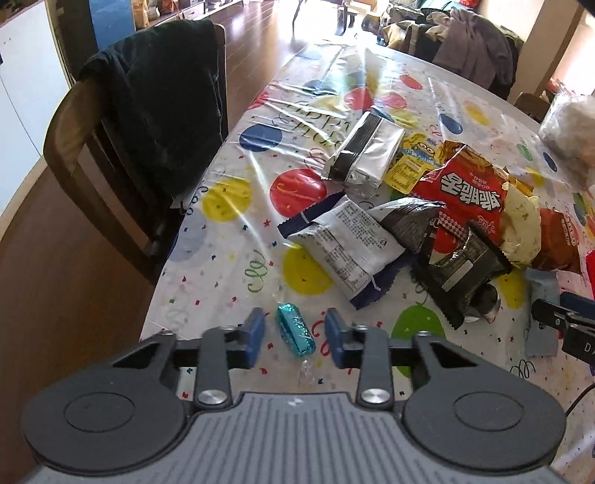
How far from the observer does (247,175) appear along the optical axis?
0.752 ft

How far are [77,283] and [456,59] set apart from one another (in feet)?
7.874

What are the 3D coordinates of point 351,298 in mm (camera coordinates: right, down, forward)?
(37, 33, 178)

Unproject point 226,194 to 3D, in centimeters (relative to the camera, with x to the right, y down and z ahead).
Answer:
(-5.5, -4.4, 21.8)

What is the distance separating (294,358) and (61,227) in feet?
4.482

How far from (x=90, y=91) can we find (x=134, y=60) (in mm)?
94

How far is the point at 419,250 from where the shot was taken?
197 mm

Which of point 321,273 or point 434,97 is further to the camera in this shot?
point 434,97

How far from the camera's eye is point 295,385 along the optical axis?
154mm

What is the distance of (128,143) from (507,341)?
0.575m

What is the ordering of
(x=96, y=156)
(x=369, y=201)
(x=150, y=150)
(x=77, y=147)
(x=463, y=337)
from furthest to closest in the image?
(x=150, y=150), (x=96, y=156), (x=77, y=147), (x=369, y=201), (x=463, y=337)

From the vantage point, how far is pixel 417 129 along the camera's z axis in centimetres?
29.9

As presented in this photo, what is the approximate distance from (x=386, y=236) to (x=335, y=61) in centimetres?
33.6

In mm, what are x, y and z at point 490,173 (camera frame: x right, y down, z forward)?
(199, -76, 224)

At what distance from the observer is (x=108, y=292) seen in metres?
0.868

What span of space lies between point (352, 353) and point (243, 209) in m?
0.151

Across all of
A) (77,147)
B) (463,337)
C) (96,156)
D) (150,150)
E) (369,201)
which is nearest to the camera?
(463,337)

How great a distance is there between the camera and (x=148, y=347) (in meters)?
0.080

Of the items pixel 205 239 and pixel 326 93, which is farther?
pixel 326 93

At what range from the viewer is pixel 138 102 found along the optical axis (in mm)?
353

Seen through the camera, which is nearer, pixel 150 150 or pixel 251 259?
pixel 251 259

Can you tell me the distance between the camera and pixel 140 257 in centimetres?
50.4

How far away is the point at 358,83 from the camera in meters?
0.334
